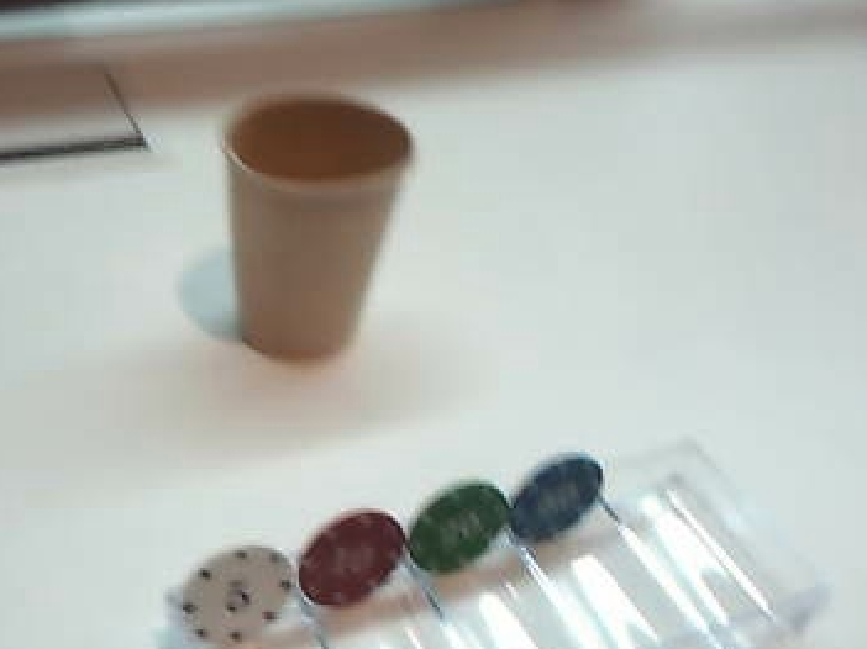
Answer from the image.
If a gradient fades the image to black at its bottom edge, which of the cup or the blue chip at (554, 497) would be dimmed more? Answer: The blue chip
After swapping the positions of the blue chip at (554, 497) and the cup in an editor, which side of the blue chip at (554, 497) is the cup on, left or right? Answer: Right
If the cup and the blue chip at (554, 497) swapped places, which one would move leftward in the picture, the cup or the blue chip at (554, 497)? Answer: The blue chip
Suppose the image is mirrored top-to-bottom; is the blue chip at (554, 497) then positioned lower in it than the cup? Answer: No
